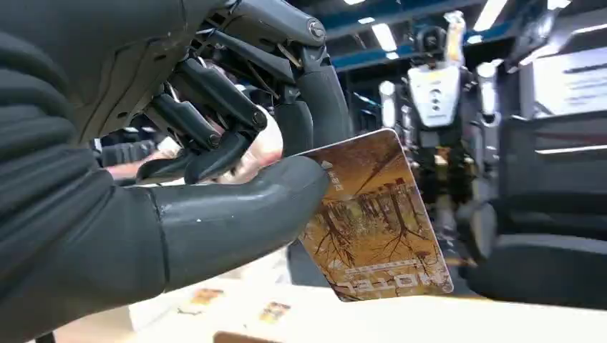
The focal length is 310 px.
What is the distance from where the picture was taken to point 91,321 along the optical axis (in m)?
0.56

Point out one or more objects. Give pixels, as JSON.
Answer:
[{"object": "brown card", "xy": [373, 222]}]

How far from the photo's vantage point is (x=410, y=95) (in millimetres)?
2300
